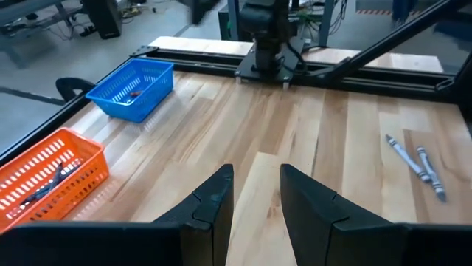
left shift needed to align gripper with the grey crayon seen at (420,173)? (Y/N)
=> N
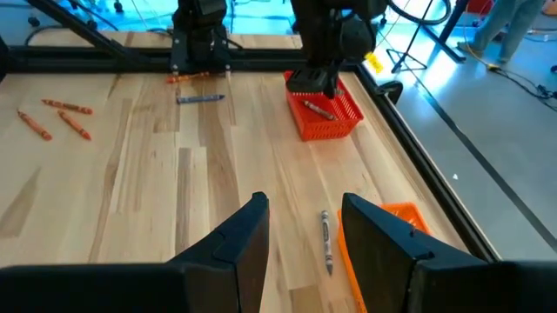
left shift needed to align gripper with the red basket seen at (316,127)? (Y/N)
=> N
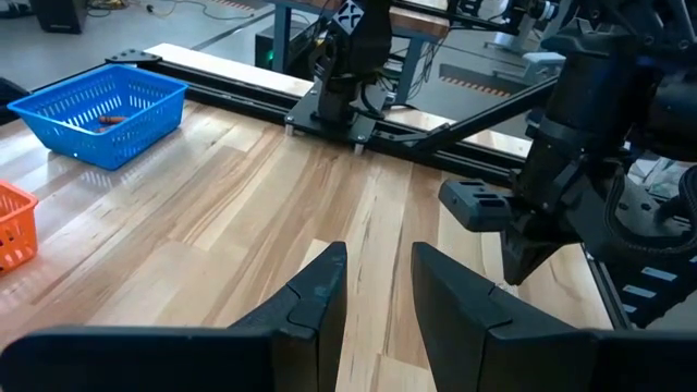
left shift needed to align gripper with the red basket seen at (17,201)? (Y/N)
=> Y
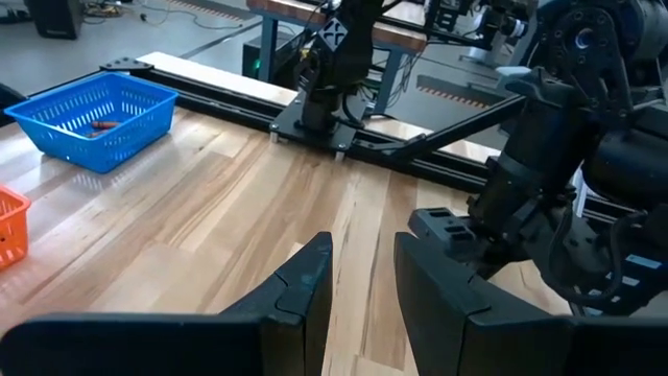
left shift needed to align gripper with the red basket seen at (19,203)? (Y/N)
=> Y
